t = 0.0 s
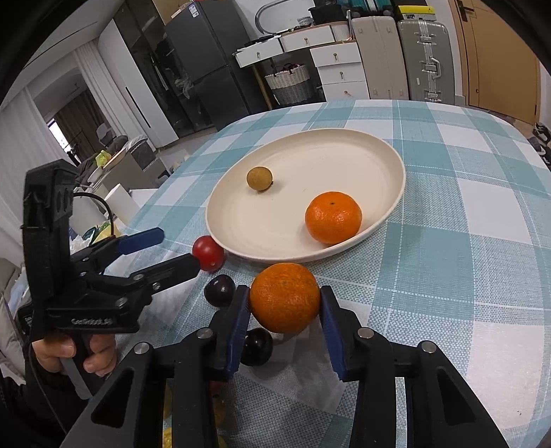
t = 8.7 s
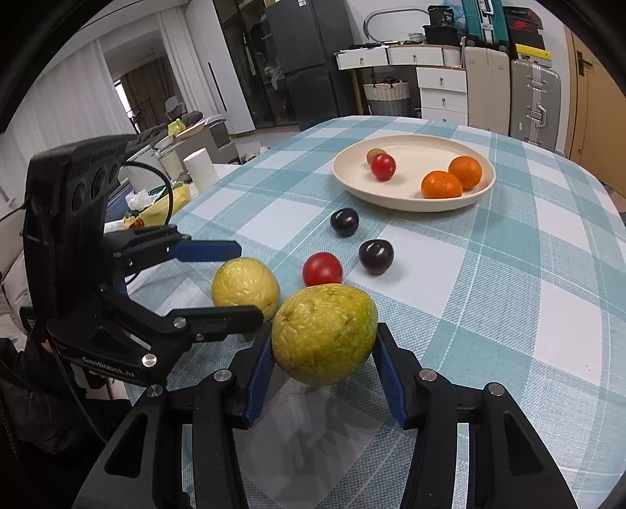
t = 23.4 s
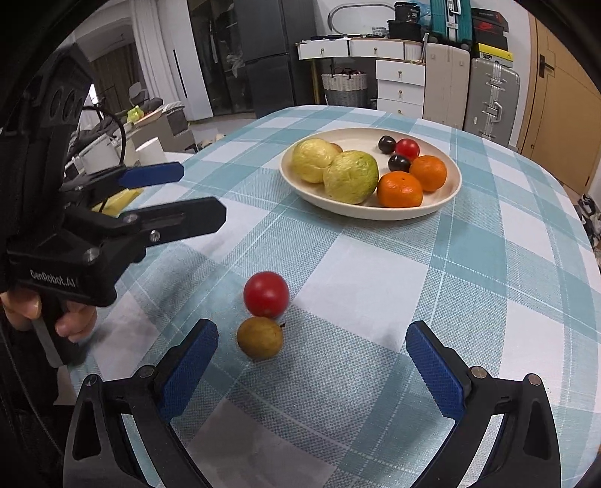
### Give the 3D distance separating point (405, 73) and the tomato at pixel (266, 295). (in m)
Approx. 2.135 metres.

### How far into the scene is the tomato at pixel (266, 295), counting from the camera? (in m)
Approx. 0.128 metres.

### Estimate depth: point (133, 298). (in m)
Approx. 0.167 metres.

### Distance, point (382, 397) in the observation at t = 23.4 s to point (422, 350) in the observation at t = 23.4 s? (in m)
Approx. 0.042 metres.

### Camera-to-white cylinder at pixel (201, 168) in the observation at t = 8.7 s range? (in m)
Approx. 0.590 metres.

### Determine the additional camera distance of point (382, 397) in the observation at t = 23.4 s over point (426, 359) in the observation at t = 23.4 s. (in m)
Approx. 0.024 metres.

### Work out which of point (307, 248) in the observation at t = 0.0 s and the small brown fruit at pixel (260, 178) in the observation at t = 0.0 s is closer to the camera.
Point (307, 248) in the observation at t = 0.0 s.

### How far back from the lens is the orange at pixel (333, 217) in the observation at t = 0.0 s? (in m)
Approx. 0.147 metres.

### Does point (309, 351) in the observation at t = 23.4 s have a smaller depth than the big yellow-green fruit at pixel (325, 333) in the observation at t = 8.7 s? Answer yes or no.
No.

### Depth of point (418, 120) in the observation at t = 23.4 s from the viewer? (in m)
Approx. 0.419 metres.

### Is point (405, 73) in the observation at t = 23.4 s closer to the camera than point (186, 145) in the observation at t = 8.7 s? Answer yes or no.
No.

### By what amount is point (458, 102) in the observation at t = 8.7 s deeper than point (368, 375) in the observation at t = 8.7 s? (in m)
Approx. 1.254 metres.

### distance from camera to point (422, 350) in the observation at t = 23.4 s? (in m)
Approx. 0.089 metres.

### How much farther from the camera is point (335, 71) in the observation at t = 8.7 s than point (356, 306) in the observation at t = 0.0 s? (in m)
1.568 metres.

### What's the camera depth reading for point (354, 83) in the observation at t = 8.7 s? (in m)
Approx. 1.818 metres.

